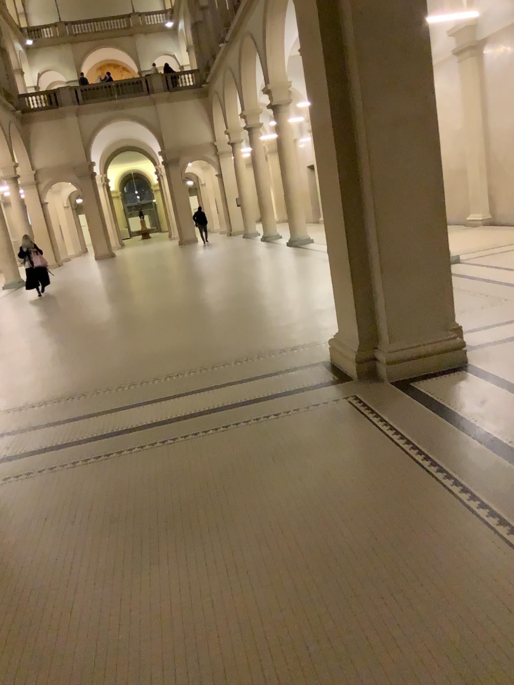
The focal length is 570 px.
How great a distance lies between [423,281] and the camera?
460 cm

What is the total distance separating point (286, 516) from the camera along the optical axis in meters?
2.95

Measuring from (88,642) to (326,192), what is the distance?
3537 mm

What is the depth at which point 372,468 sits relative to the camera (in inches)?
129

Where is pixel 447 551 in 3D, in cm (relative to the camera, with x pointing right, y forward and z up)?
(82, 244, -93)

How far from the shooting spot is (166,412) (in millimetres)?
4762

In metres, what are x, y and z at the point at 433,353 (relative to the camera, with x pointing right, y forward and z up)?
(1.47, 4.68, -0.15)

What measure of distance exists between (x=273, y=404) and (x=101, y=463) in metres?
1.40

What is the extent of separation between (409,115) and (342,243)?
3.56 feet

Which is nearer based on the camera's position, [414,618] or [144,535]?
[414,618]

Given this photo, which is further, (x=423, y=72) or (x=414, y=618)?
(x=423, y=72)

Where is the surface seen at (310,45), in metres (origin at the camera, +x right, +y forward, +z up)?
(0.42, 4.39, 2.24)

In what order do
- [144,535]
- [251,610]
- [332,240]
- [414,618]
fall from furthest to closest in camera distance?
[332,240] > [144,535] > [251,610] > [414,618]

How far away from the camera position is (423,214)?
4.50 m

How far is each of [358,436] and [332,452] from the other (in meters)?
0.26

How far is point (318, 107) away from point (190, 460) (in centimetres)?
286

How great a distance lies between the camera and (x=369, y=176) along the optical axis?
4387 millimetres

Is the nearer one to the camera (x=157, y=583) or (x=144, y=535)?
(x=157, y=583)

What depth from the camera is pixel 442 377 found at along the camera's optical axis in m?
4.51

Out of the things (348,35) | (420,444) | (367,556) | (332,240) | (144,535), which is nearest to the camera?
(367,556)

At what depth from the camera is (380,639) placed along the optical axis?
2.05m

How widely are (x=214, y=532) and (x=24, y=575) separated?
96cm

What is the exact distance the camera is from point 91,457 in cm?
412
